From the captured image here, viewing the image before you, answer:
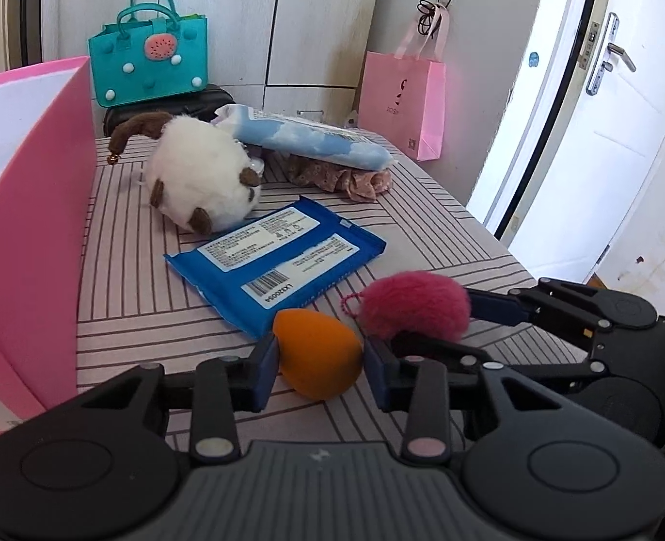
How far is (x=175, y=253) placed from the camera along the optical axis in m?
0.232

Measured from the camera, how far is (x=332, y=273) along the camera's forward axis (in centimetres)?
23.0

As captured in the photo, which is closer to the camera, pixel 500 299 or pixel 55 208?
pixel 55 208

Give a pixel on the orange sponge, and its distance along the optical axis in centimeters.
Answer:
(319, 361), 14.3 centimeters

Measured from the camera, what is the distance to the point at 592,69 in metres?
0.563

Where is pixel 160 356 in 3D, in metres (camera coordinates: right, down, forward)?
(-0.091, 0.047, 0.174)

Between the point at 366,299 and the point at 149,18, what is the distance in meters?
1.028

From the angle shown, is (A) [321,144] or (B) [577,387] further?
(A) [321,144]

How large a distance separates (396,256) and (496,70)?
2.193ft

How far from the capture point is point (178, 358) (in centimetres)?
17.6

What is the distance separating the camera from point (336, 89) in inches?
46.37

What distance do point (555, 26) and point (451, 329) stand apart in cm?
78.7

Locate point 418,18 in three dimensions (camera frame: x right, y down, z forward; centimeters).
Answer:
(24.1, -67.9, 79.0)

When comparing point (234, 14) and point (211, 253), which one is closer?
point (211, 253)

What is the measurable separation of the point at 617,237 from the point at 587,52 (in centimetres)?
104.3

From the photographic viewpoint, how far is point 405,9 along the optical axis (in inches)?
35.32

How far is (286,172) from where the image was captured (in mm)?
338

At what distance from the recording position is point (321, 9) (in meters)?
0.938
